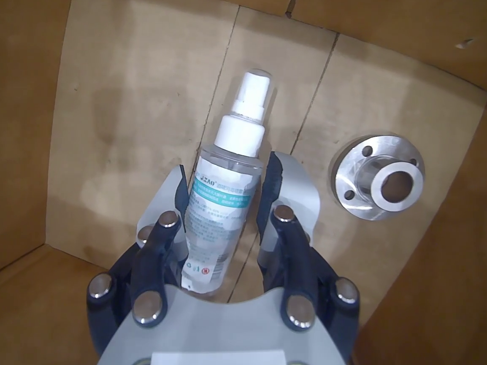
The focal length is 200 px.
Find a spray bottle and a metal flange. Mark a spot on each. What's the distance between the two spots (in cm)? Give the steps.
Spray bottle: pixel (239, 131), depth ≈ 10.7 cm
Metal flange: pixel (351, 165), depth ≈ 12.6 cm
Offset in the image plane ≈ 7.5 cm
Depth offset = 12.6 − 10.7 = 1.9 cm
Straight-line distance = √(offset in the image plane² + depth offset²) = √(7.5² + 1.9²) = 7.7 cm
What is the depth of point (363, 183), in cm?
12.0
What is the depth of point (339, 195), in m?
0.13
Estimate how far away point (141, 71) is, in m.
0.14
